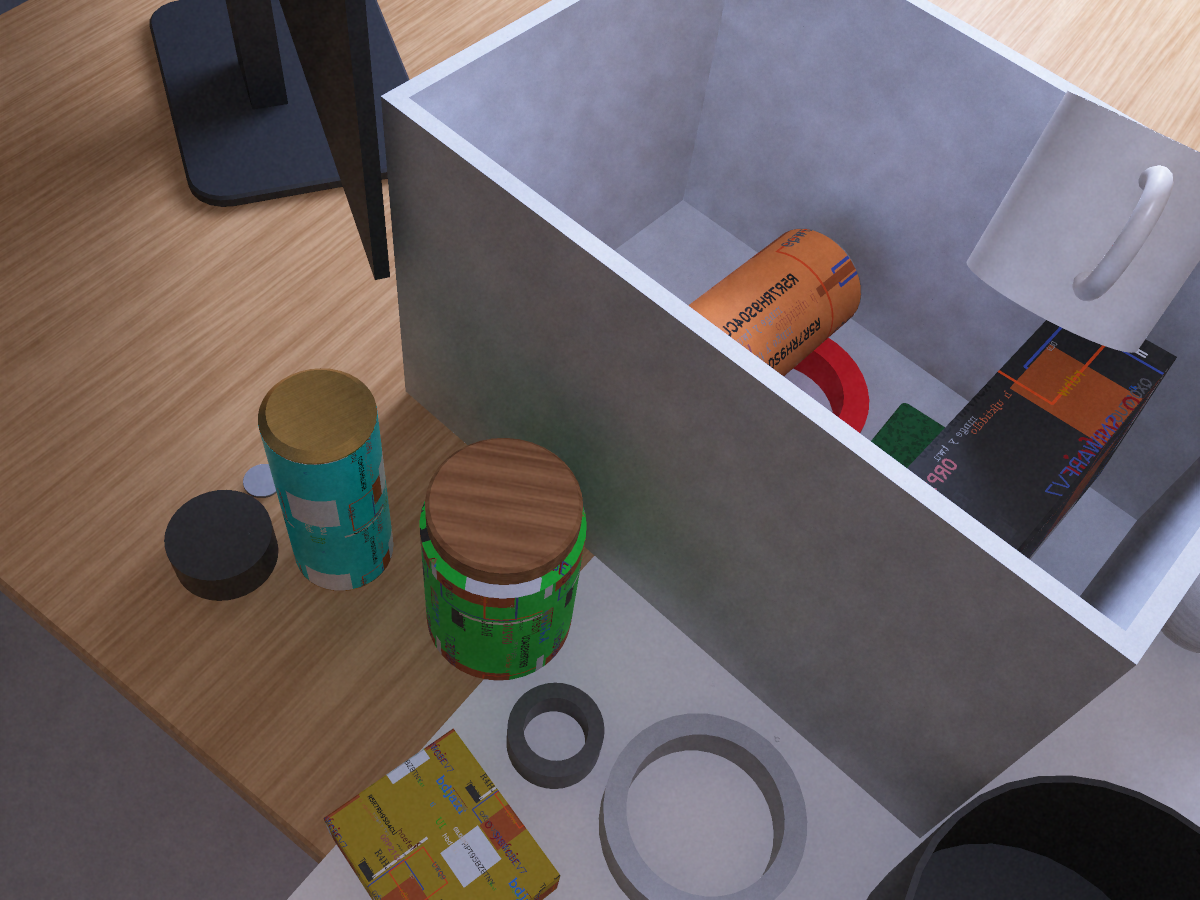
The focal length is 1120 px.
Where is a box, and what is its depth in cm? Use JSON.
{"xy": [440, 833], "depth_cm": 51.0}
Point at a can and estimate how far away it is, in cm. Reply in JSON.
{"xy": [329, 476], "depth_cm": 50.5}
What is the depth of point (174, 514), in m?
0.59
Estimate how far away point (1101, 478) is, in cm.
67.4
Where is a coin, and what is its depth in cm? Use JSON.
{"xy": [259, 481], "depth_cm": 63.3}
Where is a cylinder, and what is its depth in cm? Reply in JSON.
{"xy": [221, 545], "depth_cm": 58.5}
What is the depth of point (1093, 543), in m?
0.66
